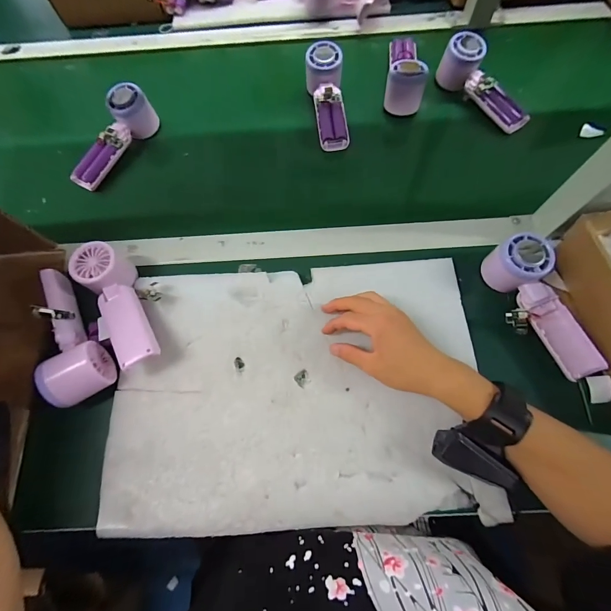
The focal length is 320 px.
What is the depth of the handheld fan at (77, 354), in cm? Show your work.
Edge pixels: (41, 270), (105, 388)
Real size ≈ 15.2 cm
Size in the image = √((105 - 41)² + (388 - 270)²) = 134 px
Depth = focal length · real size / size in the image = 320 · 15.2 / 134 = 36.3 cm
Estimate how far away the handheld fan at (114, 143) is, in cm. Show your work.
Edge pixels: (138, 86), (90, 191)
Real size ≈ 17.3 cm
Size in the image = √((138 - 90)² + (191 - 86)²) = 115 px
Depth = focal length · real size / size in the image = 320 · 17.3 / 115 = 48.1 cm
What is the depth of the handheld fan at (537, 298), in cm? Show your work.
Edge pixels: (500, 244), (608, 368)
Real size ≈ 18.3 cm
Size in the image = √((608 - 500)² + (368 - 244)²) = 164 px
Depth = focal length · real size / size in the image = 320 · 18.3 / 164 = 35.7 cm
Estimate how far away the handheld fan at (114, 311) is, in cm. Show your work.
Edge pixels: (88, 242), (143, 359)
Real size ≈ 15.1 cm
Size in the image = √((143 - 88)² + (359 - 242)²) = 129 px
Depth = focal length · real size / size in the image = 320 · 15.1 / 129 = 37.5 cm
